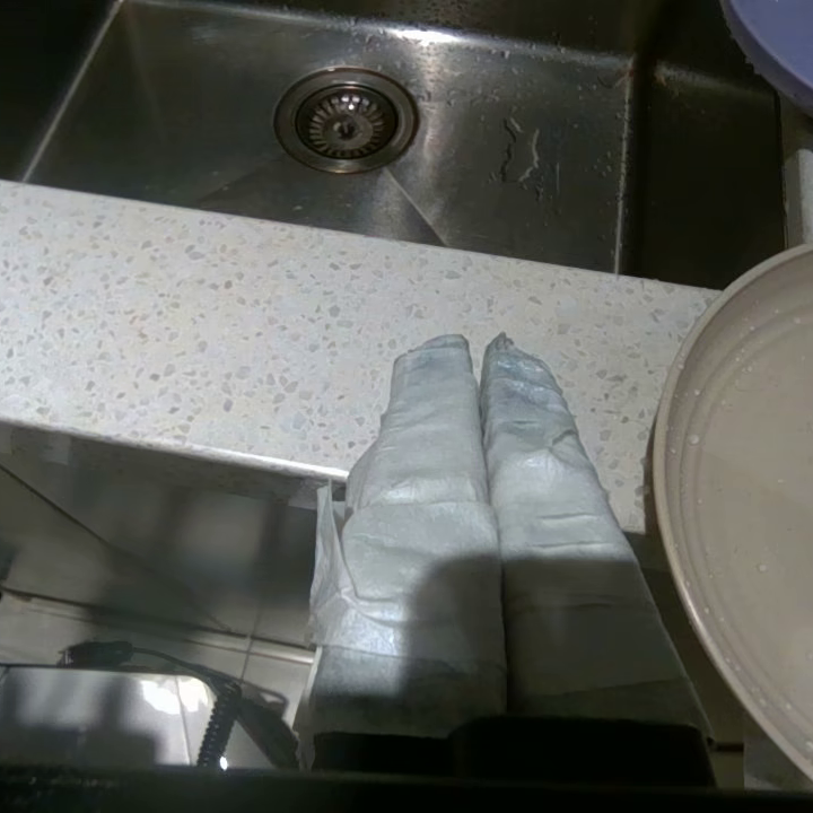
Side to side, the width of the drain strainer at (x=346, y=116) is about 118 mm.
